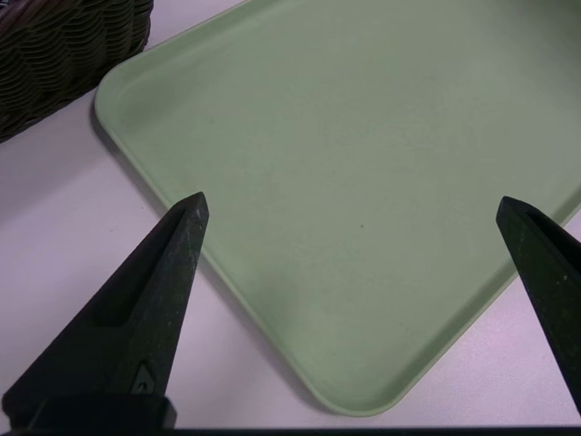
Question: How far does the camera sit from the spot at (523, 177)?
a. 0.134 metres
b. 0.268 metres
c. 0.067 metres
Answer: b

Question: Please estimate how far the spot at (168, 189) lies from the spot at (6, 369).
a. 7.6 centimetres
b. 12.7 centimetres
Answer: b

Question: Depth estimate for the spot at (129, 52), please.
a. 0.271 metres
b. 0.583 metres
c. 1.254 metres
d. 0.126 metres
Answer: a

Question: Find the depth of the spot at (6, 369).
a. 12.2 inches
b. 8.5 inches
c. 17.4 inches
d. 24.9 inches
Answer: b

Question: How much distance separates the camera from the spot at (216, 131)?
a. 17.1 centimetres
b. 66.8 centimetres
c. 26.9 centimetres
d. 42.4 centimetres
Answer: c

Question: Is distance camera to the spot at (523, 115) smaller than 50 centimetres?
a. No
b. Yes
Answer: b

